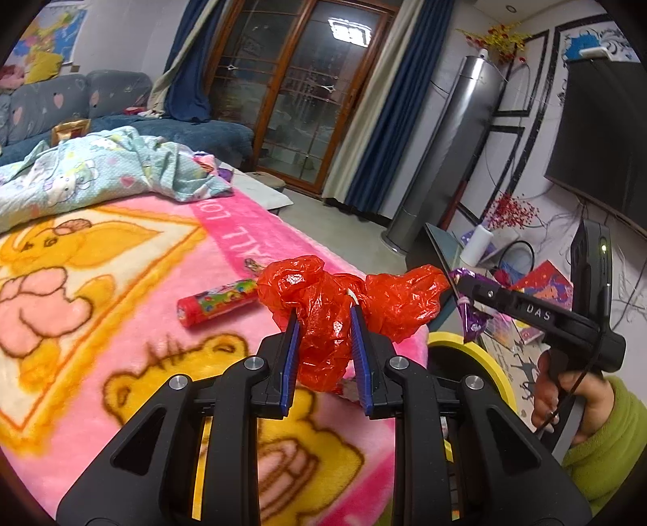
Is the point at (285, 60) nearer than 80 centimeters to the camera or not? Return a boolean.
false
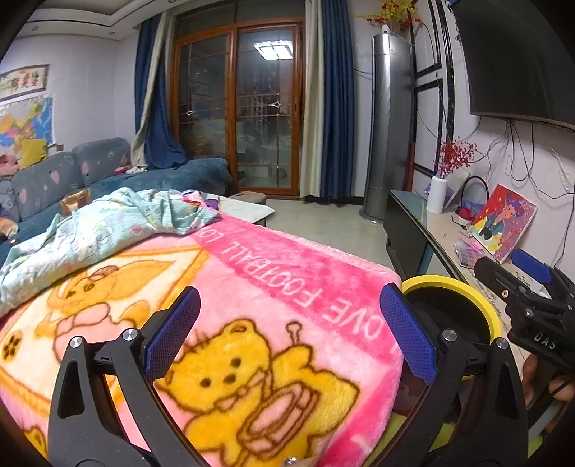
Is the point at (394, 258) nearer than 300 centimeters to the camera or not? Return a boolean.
true
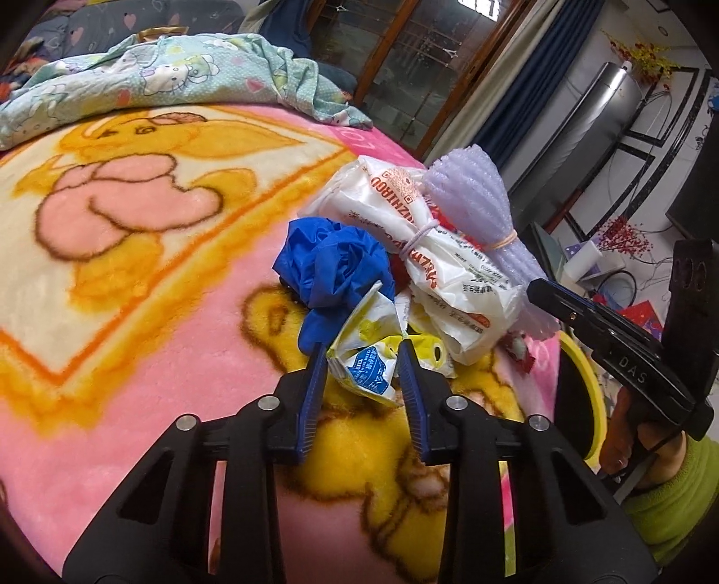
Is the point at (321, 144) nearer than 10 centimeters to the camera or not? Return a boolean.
false
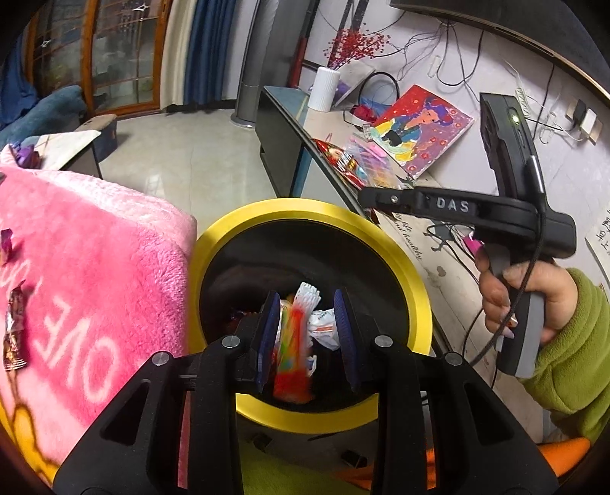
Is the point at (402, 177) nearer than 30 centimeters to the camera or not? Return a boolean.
false
